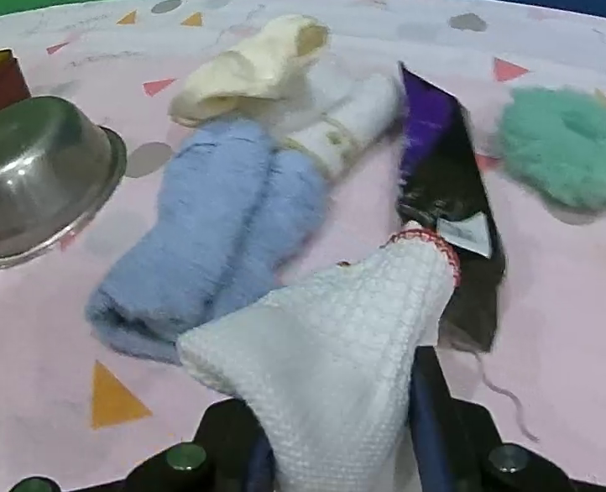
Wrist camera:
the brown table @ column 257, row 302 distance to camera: no brown table in view
teal scrunchie position in the image: column 573, row 149
the blue rolled towel @ column 221, row 221 camera distance: 20.2 centimetres
point column 214, row 370 distance from lens: 10.1 centimetres
